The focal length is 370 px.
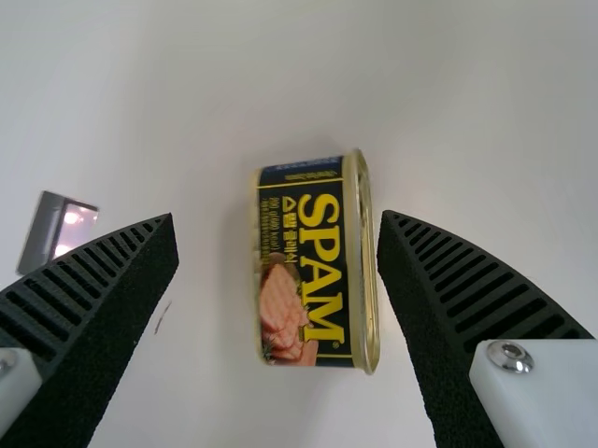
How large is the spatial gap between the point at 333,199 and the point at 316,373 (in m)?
0.112

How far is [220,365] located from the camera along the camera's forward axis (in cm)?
22.4

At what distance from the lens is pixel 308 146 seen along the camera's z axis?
0.749 ft

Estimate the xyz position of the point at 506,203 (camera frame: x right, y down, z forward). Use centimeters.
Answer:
(11.4, -0.8, 19.9)

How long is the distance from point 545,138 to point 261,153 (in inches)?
6.44

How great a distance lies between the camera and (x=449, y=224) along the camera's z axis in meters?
0.204

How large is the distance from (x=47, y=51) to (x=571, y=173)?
375mm

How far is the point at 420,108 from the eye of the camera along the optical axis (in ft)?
0.706

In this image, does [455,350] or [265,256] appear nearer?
[455,350]

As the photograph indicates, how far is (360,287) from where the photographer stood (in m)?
0.152

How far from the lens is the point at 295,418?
211mm

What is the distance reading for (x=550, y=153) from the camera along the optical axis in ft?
0.644

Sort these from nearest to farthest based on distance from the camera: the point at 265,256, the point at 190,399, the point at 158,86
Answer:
the point at 265,256, the point at 190,399, the point at 158,86

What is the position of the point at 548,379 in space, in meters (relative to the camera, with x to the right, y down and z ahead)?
(0.044, 0.028, 0.063)

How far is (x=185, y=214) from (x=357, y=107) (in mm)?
130

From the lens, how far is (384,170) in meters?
0.216

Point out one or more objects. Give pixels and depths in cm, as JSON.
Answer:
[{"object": "can", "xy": [319, 271], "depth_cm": 15.7}]

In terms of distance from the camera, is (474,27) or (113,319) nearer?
(113,319)
